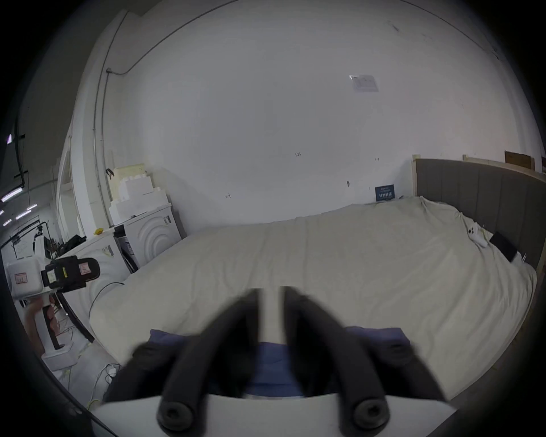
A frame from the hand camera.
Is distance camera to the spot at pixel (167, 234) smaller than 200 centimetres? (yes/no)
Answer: yes
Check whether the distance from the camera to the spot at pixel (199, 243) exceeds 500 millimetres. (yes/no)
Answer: yes
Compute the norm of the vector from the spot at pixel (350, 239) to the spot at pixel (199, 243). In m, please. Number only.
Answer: 0.970
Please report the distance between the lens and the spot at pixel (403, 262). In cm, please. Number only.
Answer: 42.4
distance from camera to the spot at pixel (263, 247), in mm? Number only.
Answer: 826
